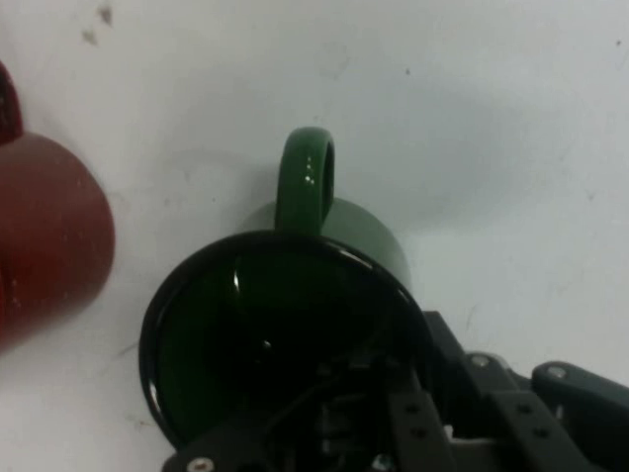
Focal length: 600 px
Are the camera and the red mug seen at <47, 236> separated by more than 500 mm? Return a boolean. False
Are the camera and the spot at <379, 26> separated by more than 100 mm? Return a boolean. True
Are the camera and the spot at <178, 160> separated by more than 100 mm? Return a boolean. True
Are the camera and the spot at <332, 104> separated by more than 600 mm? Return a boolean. False
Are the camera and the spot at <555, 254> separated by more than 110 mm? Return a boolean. True
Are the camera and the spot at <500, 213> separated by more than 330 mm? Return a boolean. False
